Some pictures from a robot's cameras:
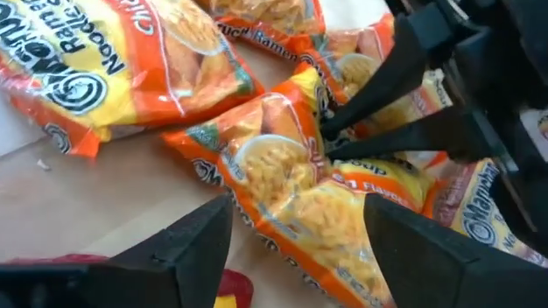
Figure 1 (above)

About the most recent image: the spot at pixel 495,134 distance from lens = 13.7 cm.
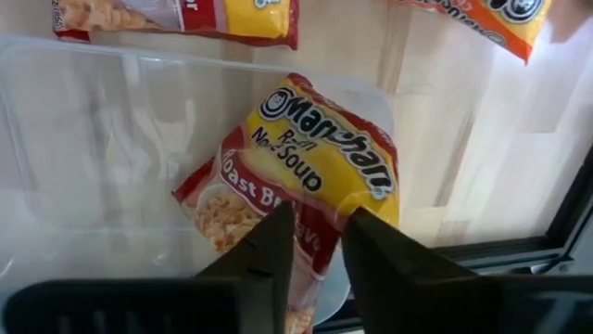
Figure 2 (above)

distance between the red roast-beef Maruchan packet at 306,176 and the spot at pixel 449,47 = 16.4 cm.
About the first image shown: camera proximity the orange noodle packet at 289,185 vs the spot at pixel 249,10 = The orange noodle packet at 289,185.
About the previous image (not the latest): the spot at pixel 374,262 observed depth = 13.2 cm.
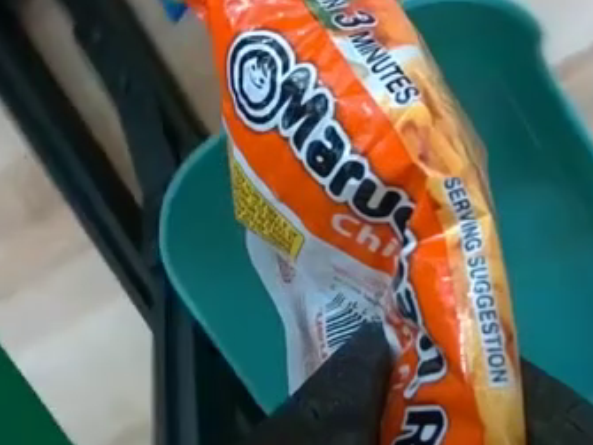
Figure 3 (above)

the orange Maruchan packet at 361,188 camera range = 8.7 cm.
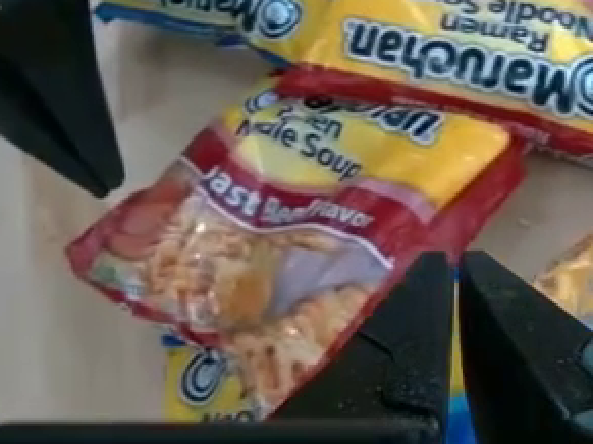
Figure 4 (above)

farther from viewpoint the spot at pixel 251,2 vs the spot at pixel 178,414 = The spot at pixel 251,2.
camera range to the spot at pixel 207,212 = 23.3 cm.
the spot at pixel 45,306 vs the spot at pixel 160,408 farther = The spot at pixel 45,306.
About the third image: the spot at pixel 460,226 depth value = 7.7 cm.
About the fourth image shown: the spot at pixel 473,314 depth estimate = 8.7 cm.
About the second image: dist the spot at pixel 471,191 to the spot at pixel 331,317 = 16.6 cm.
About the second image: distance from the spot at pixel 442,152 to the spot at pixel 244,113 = 16.1 cm.
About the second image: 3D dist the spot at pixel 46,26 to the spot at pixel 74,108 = 4.2 cm.
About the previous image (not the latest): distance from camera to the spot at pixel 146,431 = 35.8 cm.
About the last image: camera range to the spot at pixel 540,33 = 20.6 cm.
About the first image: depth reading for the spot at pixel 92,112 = 11.1 cm.
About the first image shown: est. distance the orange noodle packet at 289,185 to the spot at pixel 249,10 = 12.6 cm.
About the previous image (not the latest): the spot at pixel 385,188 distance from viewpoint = 8.4 cm.
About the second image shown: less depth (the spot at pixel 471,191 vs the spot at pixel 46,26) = The spot at pixel 46,26.
